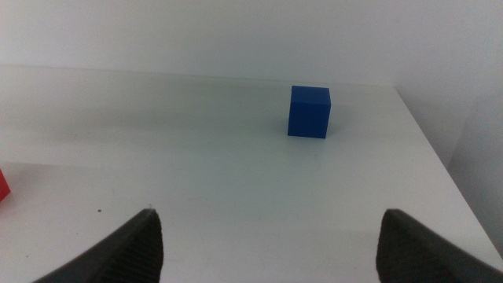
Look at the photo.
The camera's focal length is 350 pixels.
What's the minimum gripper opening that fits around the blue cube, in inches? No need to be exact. Around 2 inches.
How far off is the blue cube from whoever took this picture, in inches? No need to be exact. Around 17 inches.
